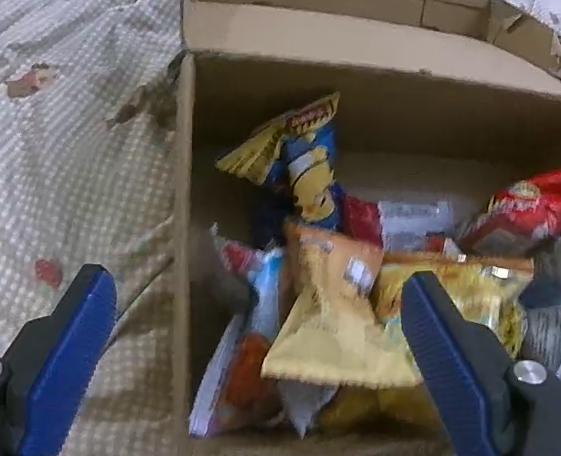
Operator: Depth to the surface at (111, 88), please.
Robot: roughly 13.8 inches
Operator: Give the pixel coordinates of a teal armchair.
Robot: not in this picture
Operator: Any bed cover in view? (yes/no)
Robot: yes
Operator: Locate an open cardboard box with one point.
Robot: (415, 78)
